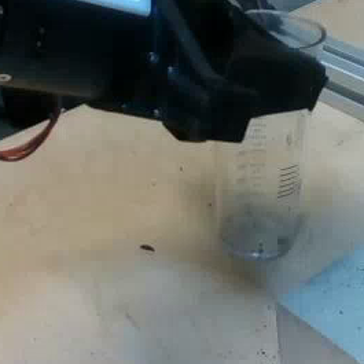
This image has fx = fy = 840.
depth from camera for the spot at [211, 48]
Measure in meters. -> 0.328 m.
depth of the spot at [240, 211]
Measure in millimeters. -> 407 mm.
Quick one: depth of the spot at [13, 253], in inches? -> 18.1 in.
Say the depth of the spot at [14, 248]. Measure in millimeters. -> 463 mm.
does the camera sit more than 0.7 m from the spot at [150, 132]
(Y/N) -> N.
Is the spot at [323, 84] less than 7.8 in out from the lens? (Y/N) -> N.
